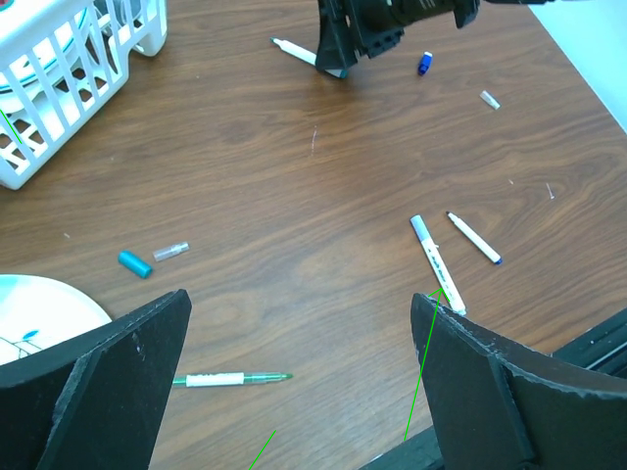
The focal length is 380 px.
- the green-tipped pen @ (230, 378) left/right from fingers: 70 millimeters left
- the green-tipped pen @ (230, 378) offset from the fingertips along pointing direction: 51 millimeters
